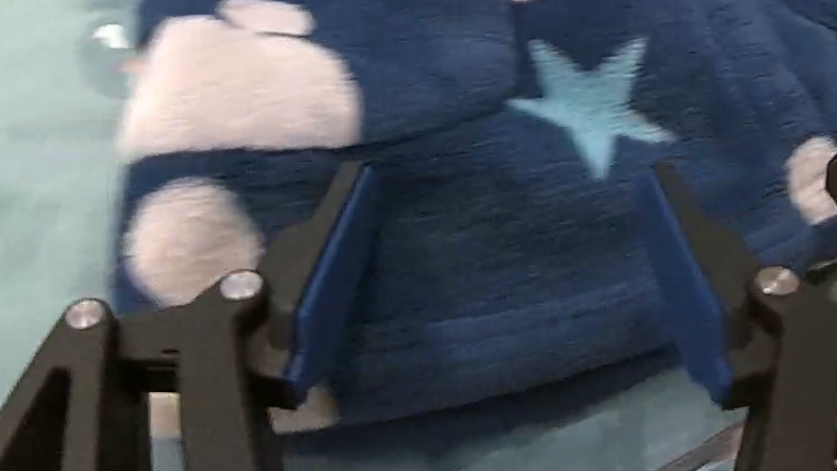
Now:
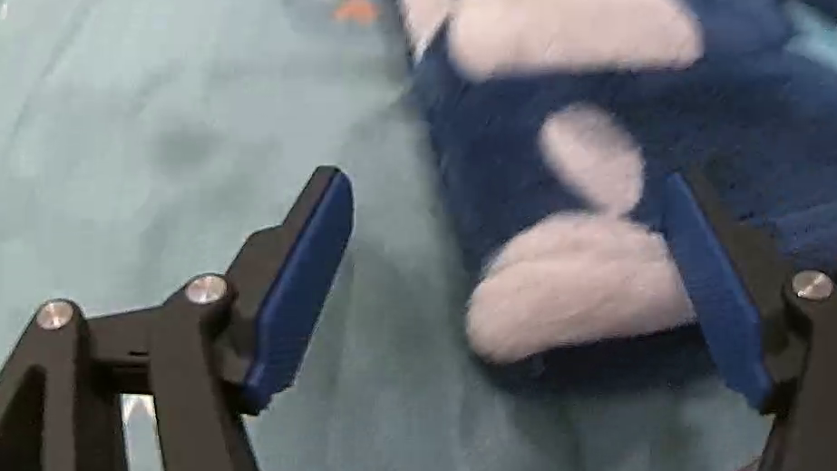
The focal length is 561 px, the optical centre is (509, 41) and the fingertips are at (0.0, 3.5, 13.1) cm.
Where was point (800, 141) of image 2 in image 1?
[500, 231]
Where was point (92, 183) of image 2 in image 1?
out of view
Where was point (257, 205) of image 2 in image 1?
[46, 266]
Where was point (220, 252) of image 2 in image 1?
[25, 309]
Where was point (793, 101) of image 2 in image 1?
[496, 182]
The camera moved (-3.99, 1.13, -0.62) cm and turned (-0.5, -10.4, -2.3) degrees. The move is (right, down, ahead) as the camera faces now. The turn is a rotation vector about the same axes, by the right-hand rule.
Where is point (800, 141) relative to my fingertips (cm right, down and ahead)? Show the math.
Match in image 1: (500, 231)
Lens distortion: too large to triangulate
Depth: about 11.6 cm
Right of the camera: about 6.8 cm
Down from the camera: about 2.3 cm
From the fingertips = (right, down, depth) - fingertips = (6.8, 2.3, 11.6) - (0.0, 3.5, 13.1) = (6.8, -1.2, -1.5) cm
Would the fingertips close on that exact spot? no
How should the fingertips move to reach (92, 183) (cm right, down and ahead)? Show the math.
Match in image 1: out of view, so can't triangulate
Depth: about 12.1 cm
Right of the camera: about -11.6 cm
Down from the camera: about 4.0 cm
From the fingertips = (right, down, depth) - fingertips = (-11.6, 4.0, 12.1) - (0.0, 3.5, 13.1) = (-11.6, 0.5, -1.0) cm
Would the fingertips close on that exact spot? no
